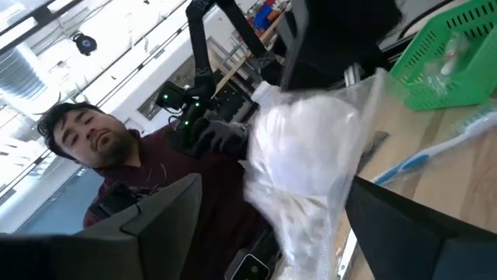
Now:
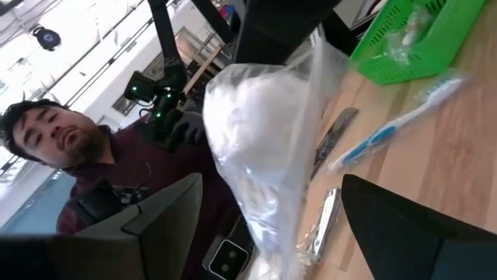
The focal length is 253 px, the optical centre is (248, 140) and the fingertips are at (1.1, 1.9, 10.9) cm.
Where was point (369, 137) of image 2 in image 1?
[400, 163]
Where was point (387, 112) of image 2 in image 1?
[421, 139]
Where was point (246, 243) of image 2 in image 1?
[267, 259]
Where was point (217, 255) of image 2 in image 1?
[240, 269]
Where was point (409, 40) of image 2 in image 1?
[448, 69]
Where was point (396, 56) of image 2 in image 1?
[433, 85]
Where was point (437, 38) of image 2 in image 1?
[478, 69]
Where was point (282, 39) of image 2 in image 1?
[328, 71]
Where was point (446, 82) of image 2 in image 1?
[487, 114]
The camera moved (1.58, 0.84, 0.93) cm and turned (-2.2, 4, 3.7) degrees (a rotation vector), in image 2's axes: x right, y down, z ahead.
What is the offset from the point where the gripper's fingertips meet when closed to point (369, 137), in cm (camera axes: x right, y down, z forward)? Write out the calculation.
In image 1: (400, 163)
Lens distortion: small
With the camera's turn undone = (400, 163) rotated by (2.2, -4, -3.7) degrees = (377, 144)
Parallax in x = 377 − 369 = 8 px, too small to triangulate
Estimated depth ≈ 29.4 cm
Right of the camera = (x − centre x) × depth / focal length = (369 − 248) × 29.4 / 253 = 14.1 cm
Down from the camera = (y − centre y) × depth / focal length = (137 − 140) × 29.4 / 253 = -0.3 cm
Offset = (right, down, depth) − fingertips = (14.1, -0.3, 29.4) − (1.1, 1.9, 10.9) = (13.0, -2.2, 18.5) cm
Between the fingers? no
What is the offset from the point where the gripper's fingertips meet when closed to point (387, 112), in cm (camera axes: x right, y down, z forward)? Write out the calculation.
In image 1: (421, 139)
Lens distortion: small
With the camera's turn undone = (421, 139) rotated by (2.2, -4, -3.7) degrees = (396, 119)
Parallax in x = 396 − 387 = 9 px, too small to triangulate
Estimated depth ≈ 30.9 cm
Right of the camera = (x − centre x) × depth / focal length = (387 − 248) × 30.9 / 253 = 17.0 cm
Down from the camera = (y − centre y) × depth / focal length = (112 − 140) × 30.9 / 253 = -3.4 cm
Offset = (right, down, depth) − fingertips = (17.0, -3.4, 30.9) − (1.1, 1.9, 10.9) = (15.9, -5.3, 20.0) cm
Between the fingers? no
